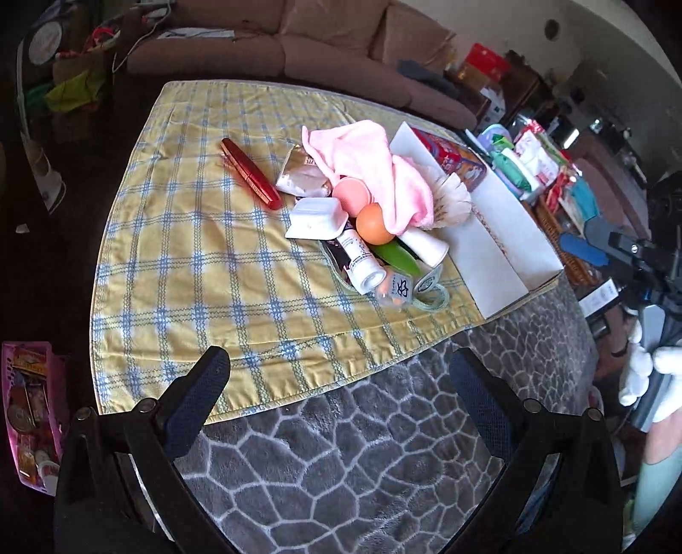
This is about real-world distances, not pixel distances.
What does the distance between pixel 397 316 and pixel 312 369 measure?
0.308 feet

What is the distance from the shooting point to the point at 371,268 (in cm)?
21.1

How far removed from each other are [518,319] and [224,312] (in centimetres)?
37.8

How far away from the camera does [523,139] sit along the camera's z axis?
64.0 centimetres

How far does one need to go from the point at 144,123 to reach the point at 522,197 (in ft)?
2.913

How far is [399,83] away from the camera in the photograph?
99.8cm

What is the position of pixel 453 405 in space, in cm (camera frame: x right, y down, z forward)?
(10.6, 12.1, 20.6)

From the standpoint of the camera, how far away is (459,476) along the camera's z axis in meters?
0.167

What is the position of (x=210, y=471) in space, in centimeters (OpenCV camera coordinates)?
(-8.1, 12.4, 11.6)

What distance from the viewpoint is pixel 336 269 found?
0.228 meters

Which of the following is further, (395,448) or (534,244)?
(534,244)

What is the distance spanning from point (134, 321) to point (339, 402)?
16.0cm

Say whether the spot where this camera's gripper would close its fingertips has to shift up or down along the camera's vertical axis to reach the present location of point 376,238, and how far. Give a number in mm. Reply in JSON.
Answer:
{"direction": "up", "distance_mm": 66}

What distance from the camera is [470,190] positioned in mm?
434

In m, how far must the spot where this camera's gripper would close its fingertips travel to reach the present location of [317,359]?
0.065

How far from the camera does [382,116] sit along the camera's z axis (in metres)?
0.521

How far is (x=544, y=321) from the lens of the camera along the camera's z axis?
1.153 feet

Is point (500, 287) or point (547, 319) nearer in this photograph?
point (500, 287)

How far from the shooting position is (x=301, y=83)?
0.831 metres

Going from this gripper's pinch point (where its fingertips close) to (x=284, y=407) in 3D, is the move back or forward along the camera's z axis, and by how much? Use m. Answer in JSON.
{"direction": "forward", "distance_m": 0.029}

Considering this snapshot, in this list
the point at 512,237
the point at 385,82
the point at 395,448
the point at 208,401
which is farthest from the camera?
the point at 385,82

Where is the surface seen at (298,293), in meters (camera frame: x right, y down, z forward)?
(-0.033, 0.015, 0.210)

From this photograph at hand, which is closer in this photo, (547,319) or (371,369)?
(371,369)

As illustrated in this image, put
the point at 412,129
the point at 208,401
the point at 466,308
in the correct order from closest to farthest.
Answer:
1. the point at 208,401
2. the point at 466,308
3. the point at 412,129

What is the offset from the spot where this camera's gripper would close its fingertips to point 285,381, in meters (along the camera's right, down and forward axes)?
(-0.037, 0.039, 0.038)

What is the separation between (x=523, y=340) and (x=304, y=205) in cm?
34.0

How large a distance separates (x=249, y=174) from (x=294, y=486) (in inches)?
10.77
